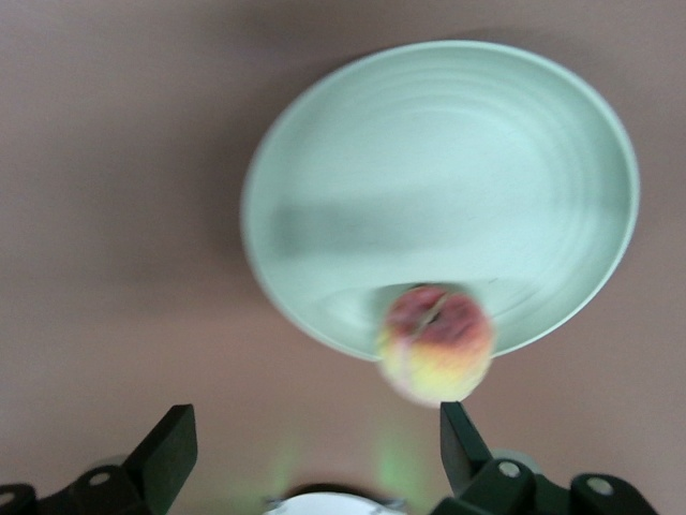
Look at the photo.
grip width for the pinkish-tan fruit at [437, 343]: 7 cm
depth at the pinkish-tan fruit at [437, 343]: 24 cm
